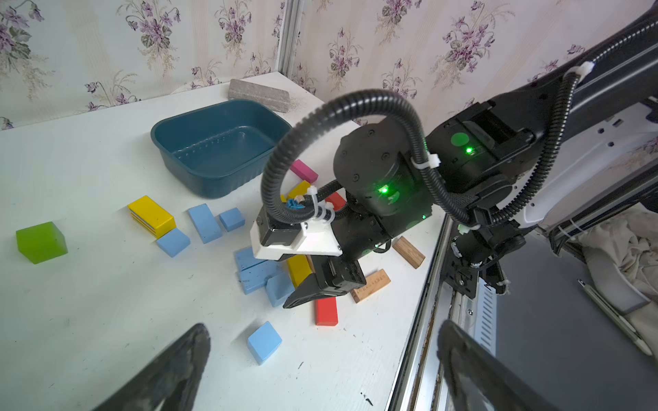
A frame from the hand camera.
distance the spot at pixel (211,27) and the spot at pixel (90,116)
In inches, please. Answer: 13.7 in
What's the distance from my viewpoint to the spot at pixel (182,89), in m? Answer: 0.619 m
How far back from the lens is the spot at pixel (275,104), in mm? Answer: 640 mm
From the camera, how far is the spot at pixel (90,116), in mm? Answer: 445 mm
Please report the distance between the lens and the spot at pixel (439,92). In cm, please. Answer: 67.2 cm
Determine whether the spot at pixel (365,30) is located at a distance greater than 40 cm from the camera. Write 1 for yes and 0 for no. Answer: 1
